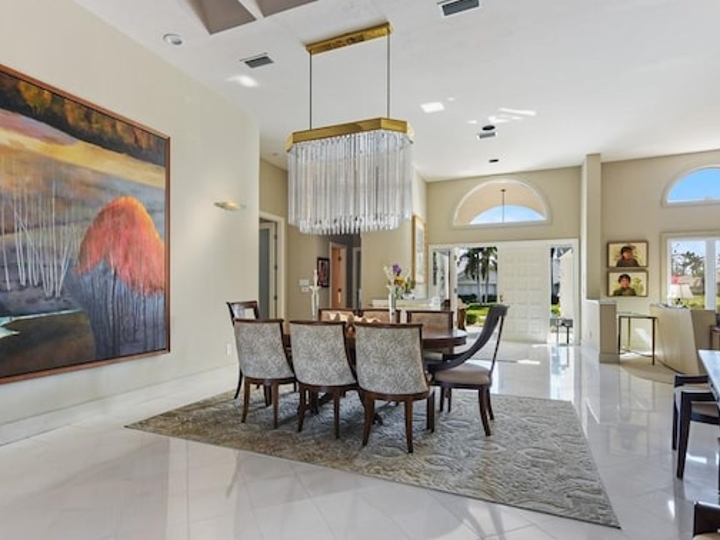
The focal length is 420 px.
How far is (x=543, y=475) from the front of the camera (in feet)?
8.44

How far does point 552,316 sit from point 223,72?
790 centimetres

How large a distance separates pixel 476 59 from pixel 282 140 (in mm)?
3263

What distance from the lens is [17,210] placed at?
2866mm

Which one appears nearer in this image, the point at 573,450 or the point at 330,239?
the point at 573,450

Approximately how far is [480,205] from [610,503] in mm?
7513

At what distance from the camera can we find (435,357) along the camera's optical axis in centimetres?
437

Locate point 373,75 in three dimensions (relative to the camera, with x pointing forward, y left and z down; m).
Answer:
(4.52, -0.13, -2.10)

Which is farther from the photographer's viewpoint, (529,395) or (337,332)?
(529,395)

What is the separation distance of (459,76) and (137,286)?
3953 mm

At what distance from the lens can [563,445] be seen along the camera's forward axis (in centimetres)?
307

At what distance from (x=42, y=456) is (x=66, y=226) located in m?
1.69

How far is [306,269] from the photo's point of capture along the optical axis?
815 centimetres

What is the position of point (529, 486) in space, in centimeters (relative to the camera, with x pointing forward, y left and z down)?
(242, -95, 123)

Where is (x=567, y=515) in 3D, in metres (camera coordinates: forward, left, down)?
(2.13, -1.03, 1.22)

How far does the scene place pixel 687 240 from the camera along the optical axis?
25.0 feet

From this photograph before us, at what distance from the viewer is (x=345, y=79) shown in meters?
4.59

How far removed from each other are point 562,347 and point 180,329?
677 centimetres

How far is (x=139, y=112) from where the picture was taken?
3937mm

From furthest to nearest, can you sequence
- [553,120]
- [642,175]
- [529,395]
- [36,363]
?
1. [642,175]
2. [553,120]
3. [529,395]
4. [36,363]

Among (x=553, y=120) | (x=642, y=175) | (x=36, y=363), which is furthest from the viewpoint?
(x=642, y=175)

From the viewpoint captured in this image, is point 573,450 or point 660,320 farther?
point 660,320

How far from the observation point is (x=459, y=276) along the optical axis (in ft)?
34.2
